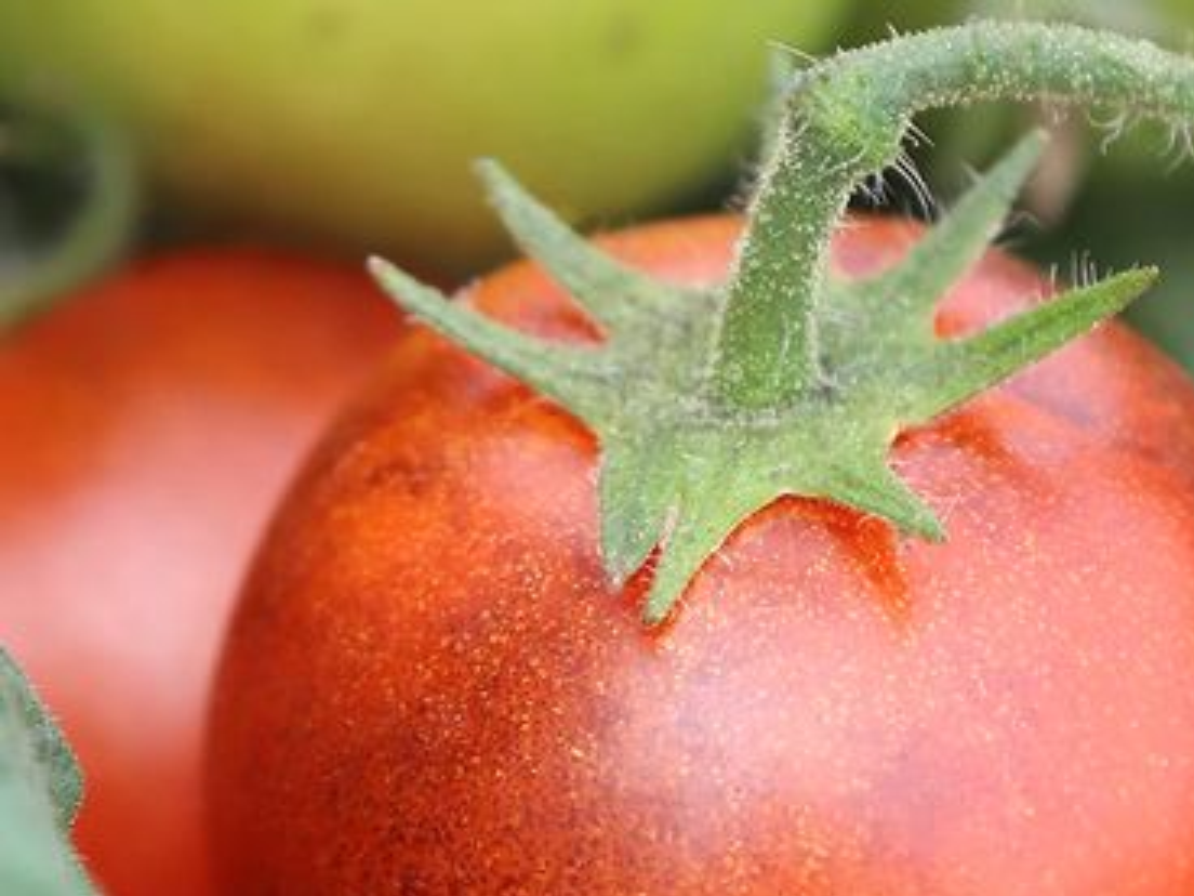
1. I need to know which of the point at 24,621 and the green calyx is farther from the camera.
The point at 24,621.
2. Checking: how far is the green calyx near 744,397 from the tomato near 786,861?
3.1 cm.
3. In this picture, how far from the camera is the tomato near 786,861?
23.8 cm.
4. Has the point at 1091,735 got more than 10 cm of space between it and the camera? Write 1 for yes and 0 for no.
1
